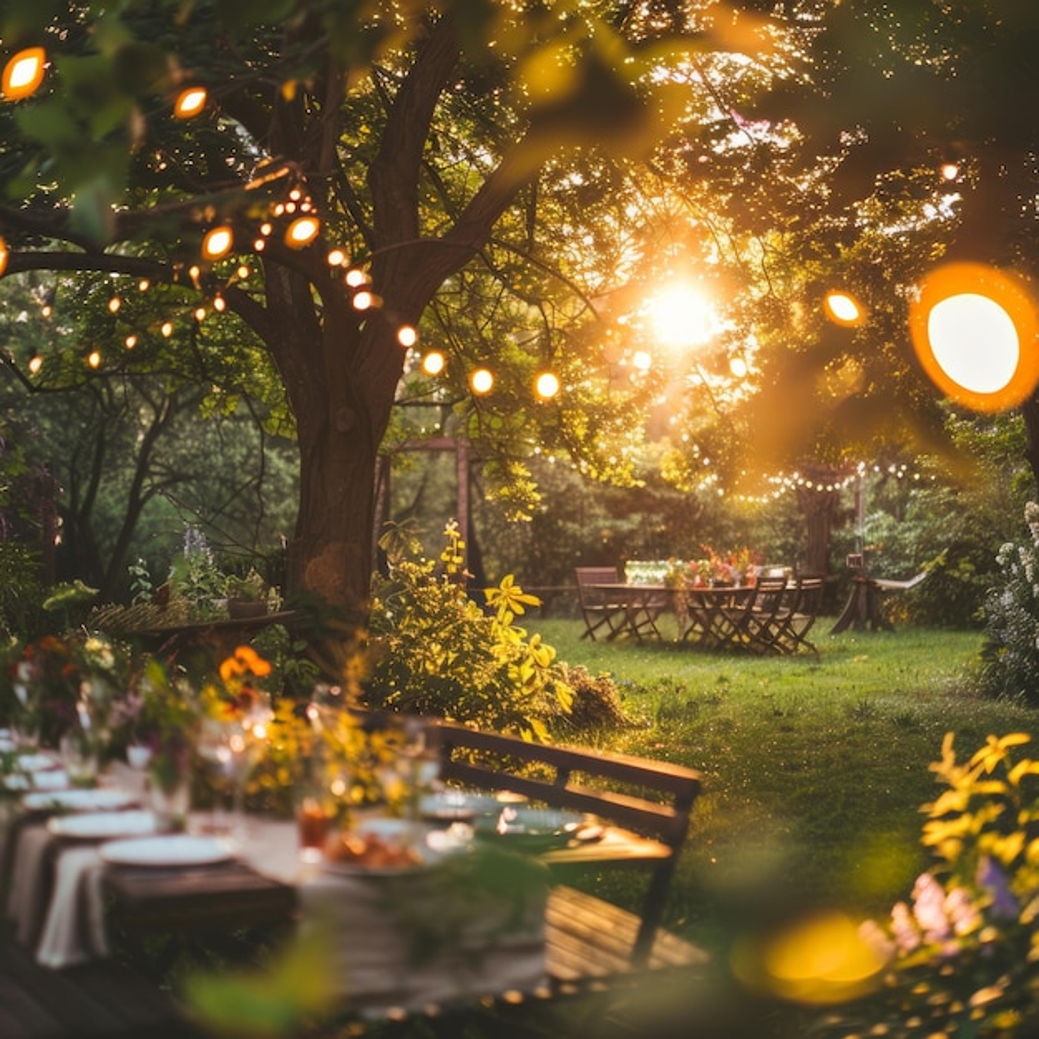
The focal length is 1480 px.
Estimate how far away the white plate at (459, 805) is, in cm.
417.6
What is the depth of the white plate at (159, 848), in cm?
322.3
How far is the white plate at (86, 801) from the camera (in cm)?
374.6
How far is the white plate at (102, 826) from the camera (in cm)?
345.1
